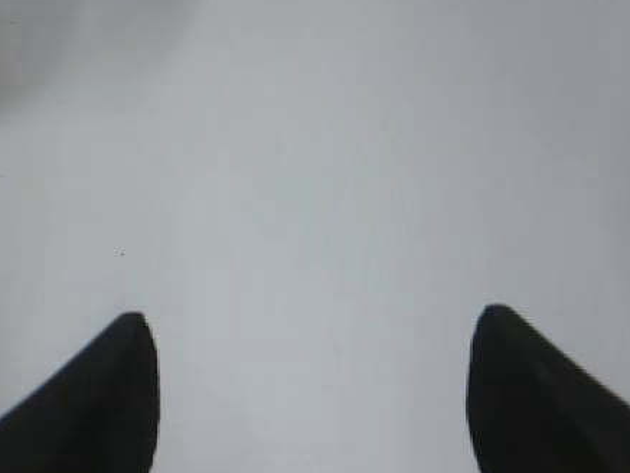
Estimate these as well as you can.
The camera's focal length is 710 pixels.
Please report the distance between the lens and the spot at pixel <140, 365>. 10.8 centimeters from the camera.
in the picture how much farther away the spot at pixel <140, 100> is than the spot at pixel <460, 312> Something like 8.2 centimeters.
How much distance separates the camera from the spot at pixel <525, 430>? I'd say 9.5 centimeters.
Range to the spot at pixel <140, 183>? The spot at pixel <140, 183> sits about 39.0 centimeters away.
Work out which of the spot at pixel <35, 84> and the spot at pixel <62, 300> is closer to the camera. The spot at pixel <62, 300>, by the look of it.
